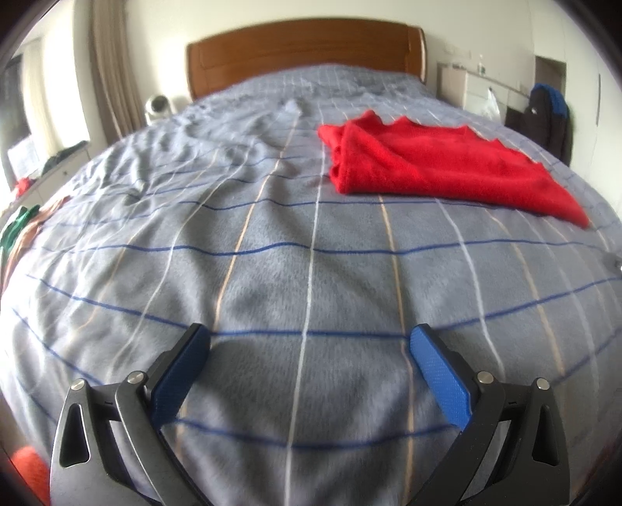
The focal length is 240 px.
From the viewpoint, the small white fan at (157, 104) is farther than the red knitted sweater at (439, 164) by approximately 116.9 centimetres.
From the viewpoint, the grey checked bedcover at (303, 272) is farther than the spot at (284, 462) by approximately 5.9 centimetres.
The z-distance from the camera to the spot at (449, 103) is 125.5 centimetres.
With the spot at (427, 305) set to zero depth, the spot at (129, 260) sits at 3.3 centimetres.
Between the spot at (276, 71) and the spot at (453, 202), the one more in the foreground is the spot at (453, 202).
